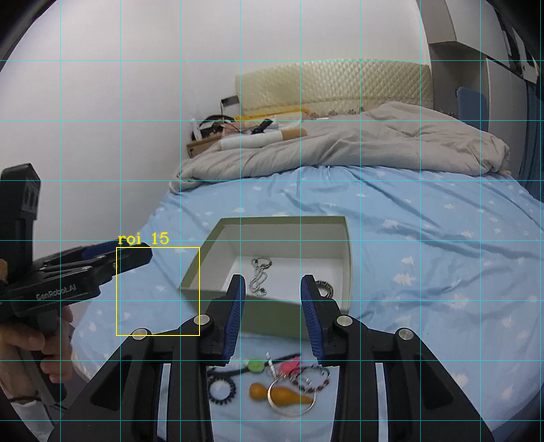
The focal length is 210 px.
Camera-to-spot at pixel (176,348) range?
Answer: 6.0 centimetres
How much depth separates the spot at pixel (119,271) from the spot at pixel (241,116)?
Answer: 155.5 centimetres
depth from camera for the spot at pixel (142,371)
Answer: 4.8 centimetres
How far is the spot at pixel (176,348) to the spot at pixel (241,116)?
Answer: 193.8 centimetres
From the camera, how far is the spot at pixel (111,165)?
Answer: 89.6 centimetres
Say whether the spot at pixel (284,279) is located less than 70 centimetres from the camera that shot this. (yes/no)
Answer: yes
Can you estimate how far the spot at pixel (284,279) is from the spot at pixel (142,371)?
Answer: 35.7 centimetres
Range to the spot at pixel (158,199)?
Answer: 133.1 centimetres
